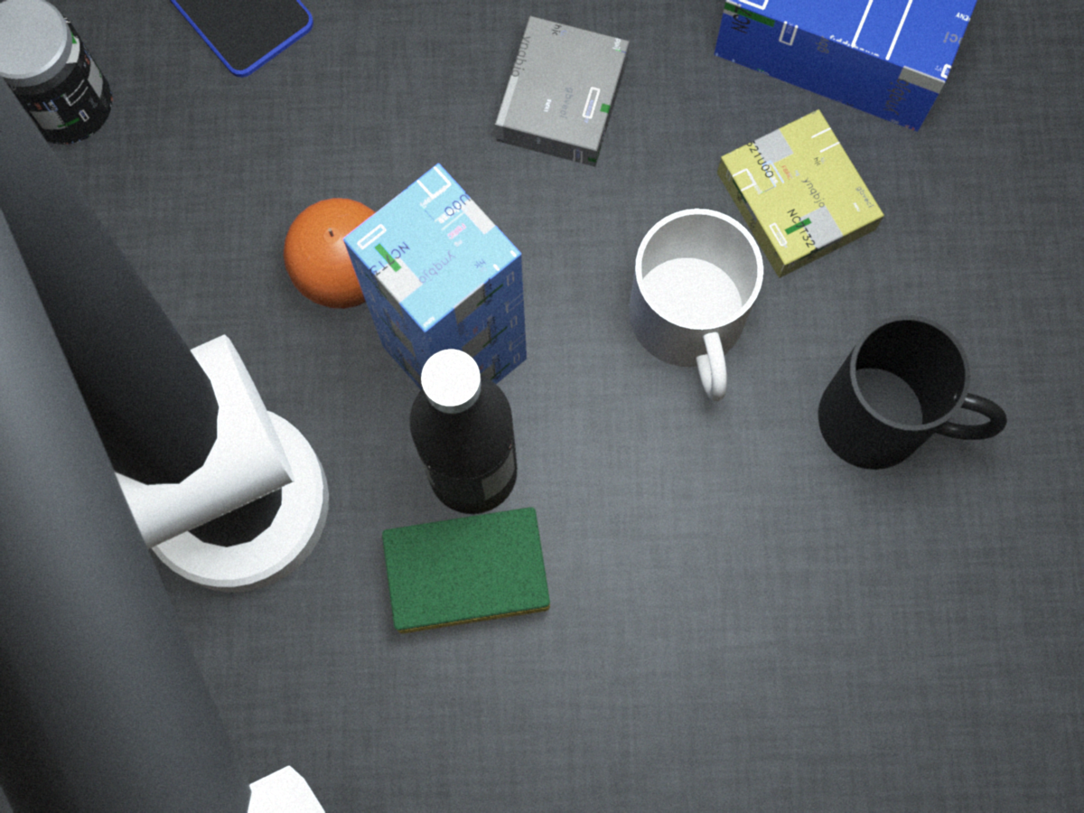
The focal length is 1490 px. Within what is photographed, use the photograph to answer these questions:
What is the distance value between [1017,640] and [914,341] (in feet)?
0.684

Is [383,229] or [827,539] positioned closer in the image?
[383,229]

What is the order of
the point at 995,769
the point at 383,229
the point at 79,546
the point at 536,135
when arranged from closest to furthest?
the point at 79,546, the point at 383,229, the point at 995,769, the point at 536,135

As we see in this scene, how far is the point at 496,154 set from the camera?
1.060 metres

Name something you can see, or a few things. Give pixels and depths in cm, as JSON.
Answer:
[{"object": "bottle", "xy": [463, 434], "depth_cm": 83.0}, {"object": "jar", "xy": [51, 71], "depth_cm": 97.3}]

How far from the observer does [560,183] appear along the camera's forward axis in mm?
1054

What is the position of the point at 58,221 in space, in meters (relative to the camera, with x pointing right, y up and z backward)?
(-0.189, 0.072, -0.582)

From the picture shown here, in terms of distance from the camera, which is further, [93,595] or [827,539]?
[827,539]

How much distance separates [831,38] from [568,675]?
0.456 metres

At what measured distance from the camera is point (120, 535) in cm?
46.2

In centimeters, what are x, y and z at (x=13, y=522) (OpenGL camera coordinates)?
(-15.5, -3.4, -43.7)

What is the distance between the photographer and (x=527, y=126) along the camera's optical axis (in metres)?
1.034

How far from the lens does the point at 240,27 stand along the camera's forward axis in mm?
1077

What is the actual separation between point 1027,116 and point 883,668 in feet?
1.342

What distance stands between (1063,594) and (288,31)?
66.4 cm

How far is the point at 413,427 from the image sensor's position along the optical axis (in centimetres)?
86.1

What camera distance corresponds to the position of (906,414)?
1006 millimetres

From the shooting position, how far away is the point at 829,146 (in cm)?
102.9
